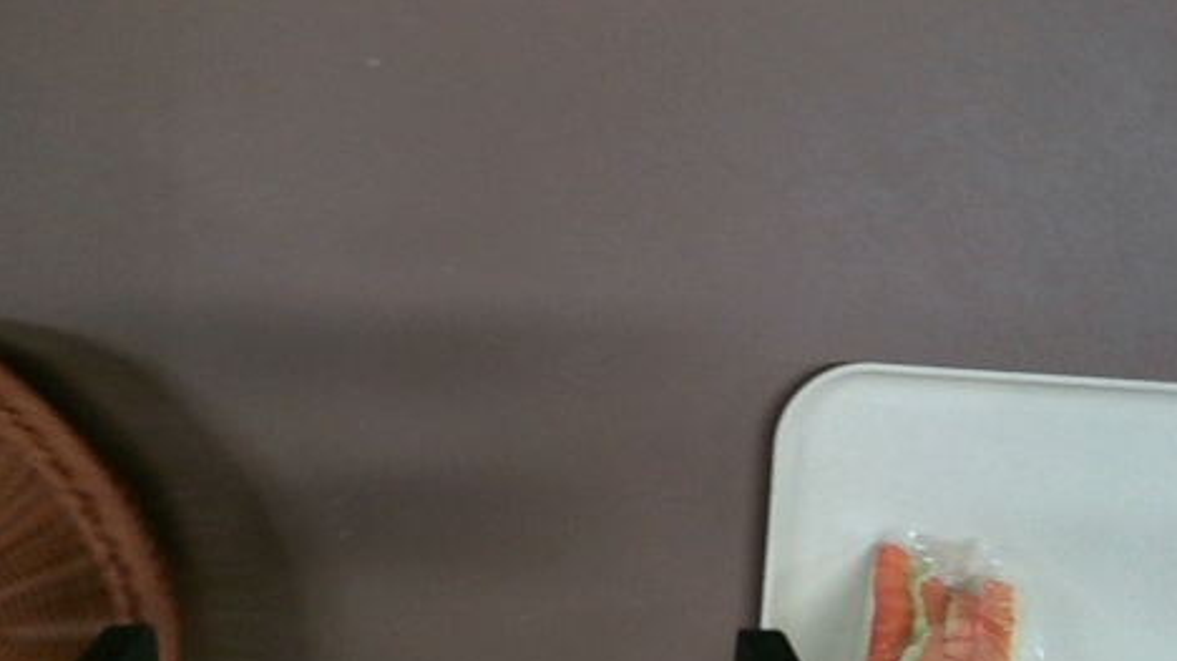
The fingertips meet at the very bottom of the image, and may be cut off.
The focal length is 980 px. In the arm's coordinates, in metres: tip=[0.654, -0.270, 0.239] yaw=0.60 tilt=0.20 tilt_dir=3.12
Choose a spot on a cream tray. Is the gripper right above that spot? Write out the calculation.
Cream tray: pixel (1125, 468)
Spot straight below the gripper: (589, 427)
Offset right in the picture: about 0.201 m
Offset up in the picture: about -0.013 m
Picture right, in the arm's axes = (cos(yaw), sin(yaw)) = (cos(0.60), sin(0.60)) = (0.825, 0.565)
Picture up, in the arm's axes = (-sin(yaw), cos(yaw)) = (-0.565, 0.825)
Move = offset right * picture right + offset up * picture up = 0.201 * (0.825, 0.565) + (-0.013) * (-0.565, 0.825) = (0.173, 0.103) m
New position = tip + move = (0.654, -0.270) + (0.173, 0.103) = (0.827, -0.167) m
Length of the move = sqrt(0.173^2 + 0.103^2) = 0.201 m
Lined up (within 0.02 m)? 0.201 >= 0.02, so no
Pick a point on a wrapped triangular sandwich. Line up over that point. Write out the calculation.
Wrapped triangular sandwich: pixel (944, 644)
Spot straight below the gripper: (589, 427)
Offset right in the picture: about 0.126 m
Offset up in the picture: about -0.067 m
Picture right, in the arm's axes = (cos(yaw), sin(yaw)) = (cos(0.60), sin(0.60)) = (0.825, 0.565)
Picture up, in the arm's axes = (-sin(yaw), cos(yaw)) = (-0.565, 0.825)
Move = offset right * picture right + offset up * picture up = 0.126 * (0.825, 0.565) + (-0.067) * (-0.565, 0.825) = (0.142, 0.016) m
New position = tip + move = (0.654, -0.270) + (0.142, 0.016) = (0.796, -0.254) m
Length of the move = sqrt(0.142^2 + 0.016^2) = 0.143 m
Lined up before moving (within 0.02 m)? 0.143 >= 0.02, so no
